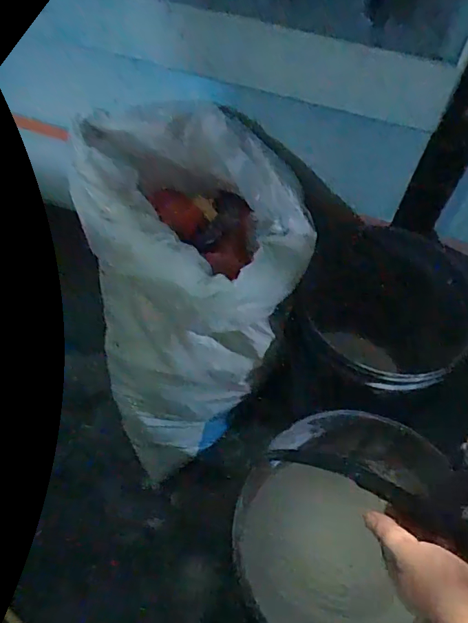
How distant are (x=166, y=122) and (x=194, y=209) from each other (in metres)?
0.153

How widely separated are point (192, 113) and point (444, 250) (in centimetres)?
51.9

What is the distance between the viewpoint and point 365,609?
65.3 centimetres

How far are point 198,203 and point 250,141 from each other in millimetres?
140

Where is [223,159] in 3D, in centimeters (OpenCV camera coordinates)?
(-1.8, -25.7, 78.1)

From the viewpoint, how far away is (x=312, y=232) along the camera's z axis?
2.519 ft

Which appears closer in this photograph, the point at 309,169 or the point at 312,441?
the point at 312,441

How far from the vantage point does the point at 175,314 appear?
646 millimetres

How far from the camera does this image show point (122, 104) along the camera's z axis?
0.706 metres

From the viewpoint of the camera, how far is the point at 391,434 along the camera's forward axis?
66.9 centimetres

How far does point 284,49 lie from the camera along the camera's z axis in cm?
58.3

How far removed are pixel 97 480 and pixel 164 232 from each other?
55.5cm

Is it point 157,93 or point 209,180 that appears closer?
point 157,93

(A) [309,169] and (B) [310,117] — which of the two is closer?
(B) [310,117]

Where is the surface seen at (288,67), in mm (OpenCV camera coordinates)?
(72, -325, 618)

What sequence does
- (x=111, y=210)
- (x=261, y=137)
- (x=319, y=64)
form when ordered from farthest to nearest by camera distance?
(x=261, y=137) → (x=111, y=210) → (x=319, y=64)

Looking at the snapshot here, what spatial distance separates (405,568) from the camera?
35.6 cm

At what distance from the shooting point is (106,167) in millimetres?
694

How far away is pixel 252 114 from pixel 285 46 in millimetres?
154

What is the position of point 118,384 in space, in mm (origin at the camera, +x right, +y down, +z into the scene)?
(-224, 140, 894)

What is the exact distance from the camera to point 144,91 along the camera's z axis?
686mm

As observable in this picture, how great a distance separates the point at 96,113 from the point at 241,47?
25.6 cm

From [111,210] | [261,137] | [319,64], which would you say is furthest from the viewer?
[261,137]
